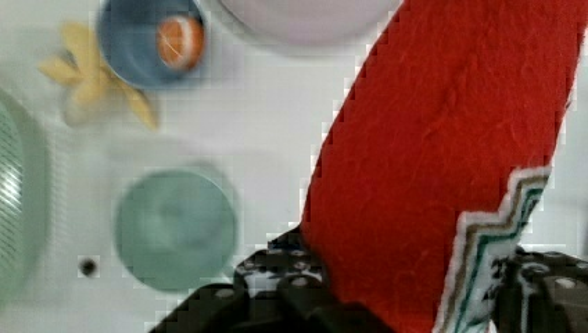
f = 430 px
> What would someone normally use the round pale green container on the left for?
It would normally be used to hold food, drink or other small items.
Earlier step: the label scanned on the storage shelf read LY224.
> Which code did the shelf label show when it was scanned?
The shelf label showed LY224.
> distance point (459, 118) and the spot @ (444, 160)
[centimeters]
Roughly 1.0 cm.
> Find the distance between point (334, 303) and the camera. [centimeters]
Looks like 10.1 cm.
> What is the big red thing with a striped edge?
A piece of cloth, like a towel
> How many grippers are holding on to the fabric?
Two grippers are at the fabric, one on each side of its lower end.
